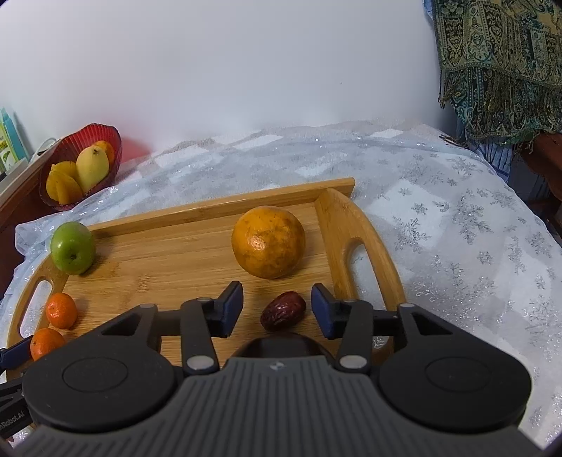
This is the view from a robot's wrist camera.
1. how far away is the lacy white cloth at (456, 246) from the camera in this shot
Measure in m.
0.200 m.
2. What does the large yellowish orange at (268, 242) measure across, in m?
0.053 m, roughly.
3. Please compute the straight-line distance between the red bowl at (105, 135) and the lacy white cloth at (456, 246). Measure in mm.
I get 633 mm.
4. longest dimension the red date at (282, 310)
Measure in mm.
Estimated 33 mm.
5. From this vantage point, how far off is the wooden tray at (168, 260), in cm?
23.3 cm, roughly.
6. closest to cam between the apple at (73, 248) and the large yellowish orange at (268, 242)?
Looks like the large yellowish orange.
